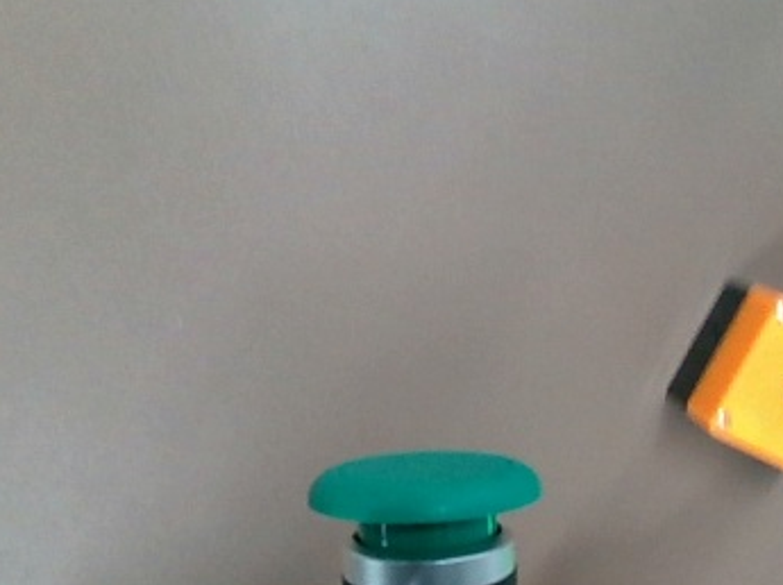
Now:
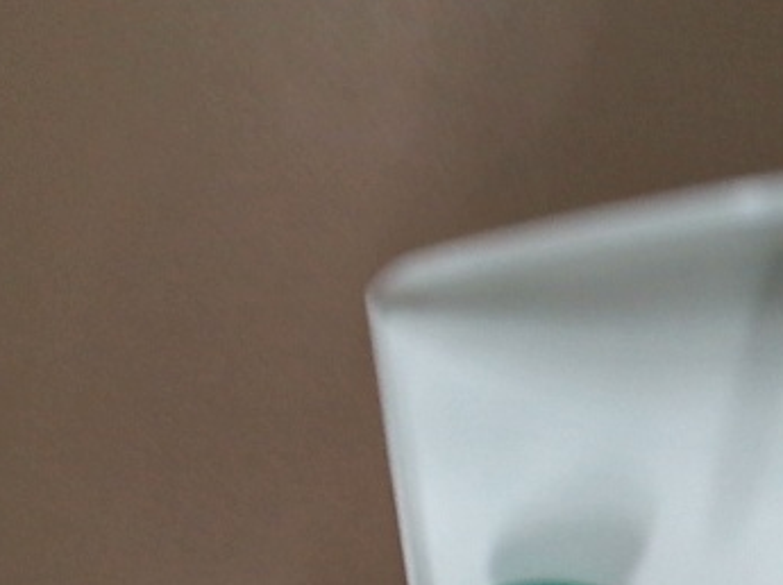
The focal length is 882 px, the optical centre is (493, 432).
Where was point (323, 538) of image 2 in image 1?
out of view
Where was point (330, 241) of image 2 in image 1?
[244, 550]
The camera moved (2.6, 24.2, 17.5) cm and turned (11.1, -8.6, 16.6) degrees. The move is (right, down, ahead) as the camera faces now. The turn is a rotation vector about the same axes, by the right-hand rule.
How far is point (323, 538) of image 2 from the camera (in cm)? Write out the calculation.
Same point in image 1: out of view, so can't triangulate
Estimated depth ≈ 29.6 cm
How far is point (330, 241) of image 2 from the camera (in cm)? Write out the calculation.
Same point in image 1: (244, 550)
Lens distortion: small
Without the rotation = (244, 550) rotated by (-11.1, 8.6, -16.6) degrees = (441, 773)
Parallax in y = 773 - 241 = 532 px
Pixels from centre = 773 - 432 = 341 px
Depth = (focal length * move down - pixels from centre * move ahead) / parallax = (882 * 24.2 - 341 * 17.5) / 532 = (21344.4 - 5967.5) / 532 = 15376.9 / 532 = 28.9 cm
